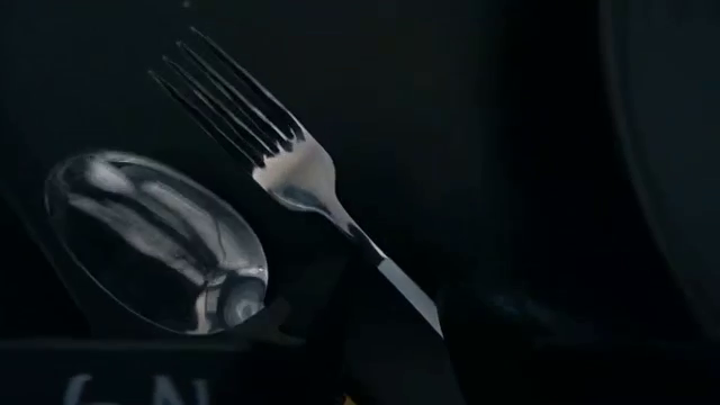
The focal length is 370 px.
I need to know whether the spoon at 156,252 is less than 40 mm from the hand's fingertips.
no
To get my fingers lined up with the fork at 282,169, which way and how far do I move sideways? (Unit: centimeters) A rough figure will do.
left by 3 cm
